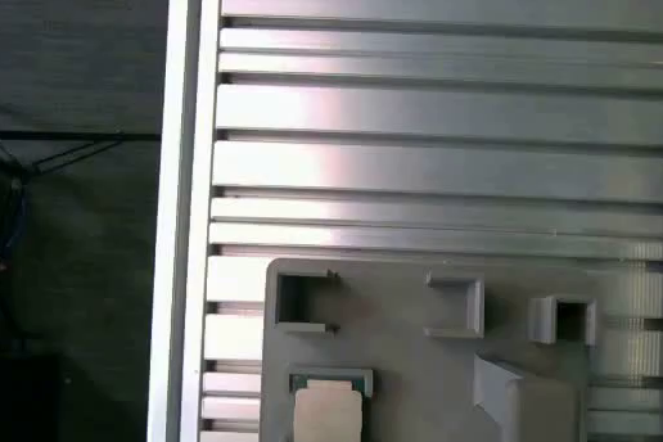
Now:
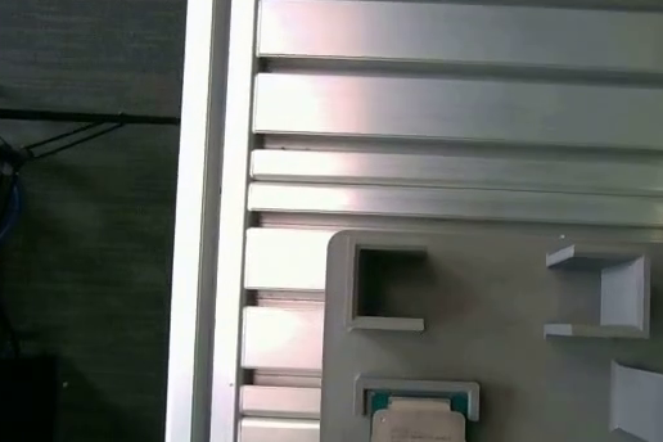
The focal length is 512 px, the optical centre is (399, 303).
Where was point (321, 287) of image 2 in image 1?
[262, 299]
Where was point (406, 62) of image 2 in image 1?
[327, 132]
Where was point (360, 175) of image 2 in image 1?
[292, 216]
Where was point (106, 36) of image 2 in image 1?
[106, 58]
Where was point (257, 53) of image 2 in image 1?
[216, 126]
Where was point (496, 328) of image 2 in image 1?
[389, 330]
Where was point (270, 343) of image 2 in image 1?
[226, 341]
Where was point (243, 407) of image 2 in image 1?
[205, 388]
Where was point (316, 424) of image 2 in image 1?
[258, 401]
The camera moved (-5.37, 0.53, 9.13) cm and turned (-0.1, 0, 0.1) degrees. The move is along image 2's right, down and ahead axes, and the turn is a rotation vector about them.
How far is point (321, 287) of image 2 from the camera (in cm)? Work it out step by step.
Same point in image 1: (262, 299)
Lens distortion: small
With the camera's turn undone = (262, 299) rotated by (0.1, 0, -0.1) degrees = (262, 298)
Parallax in x = 262 - 321 = -59 px
Pixels from centre = 262 - 399 = -137 px
Depth = (focal length * move right - pixels from centre * move ahead) / parallax = (512 * (-5.37) - (-137) * 9.13) / (-59) = (-2749.44 - (-1250.81)) / (-59) = -1498.63 / (-59) = 25.4 cm
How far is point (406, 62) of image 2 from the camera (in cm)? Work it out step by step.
Same point in image 1: (327, 132)
Lens distortion: small
With the camera's turn undone = (327, 132) rotated by (0.1, 0, -0.1) degrees = (327, 131)
Parallax in x = 327 - 406 = -79 px
Pixels from centre = 327 - 399 = -72 px
Depth = (focal length * move right - pixels from centre * move ahead) / parallax = (512 * (-5.37) - (-72) * 9.13) / (-79) = (-2749.44 - (-657.36)) / (-79) = -2092.08 / (-79) = 26.5 cm
